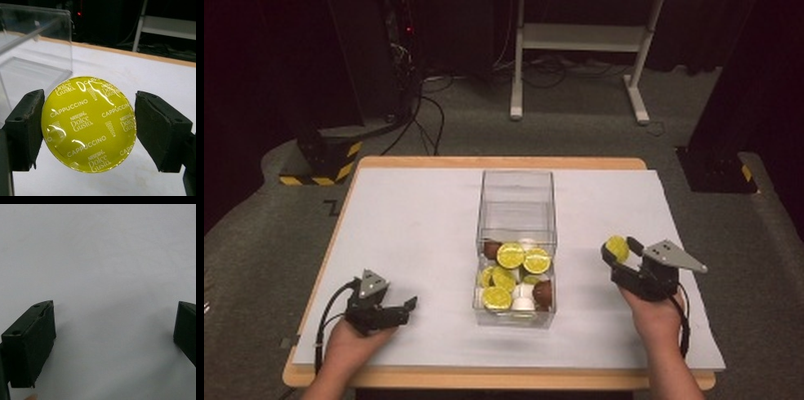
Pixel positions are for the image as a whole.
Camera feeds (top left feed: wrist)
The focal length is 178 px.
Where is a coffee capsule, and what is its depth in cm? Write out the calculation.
Pixel: (88, 123)
Edges: (88, 76), (88, 172)
Span in pixels = 172 − 76 = 96 px
Real span ≈ 4.8 cm
Distance = focal length × real span / span in pixels = 178 × 4.8 / 96 = 8.9 cm
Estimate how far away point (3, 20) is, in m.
0.334
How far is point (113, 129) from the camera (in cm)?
8.5
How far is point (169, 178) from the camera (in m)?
0.189
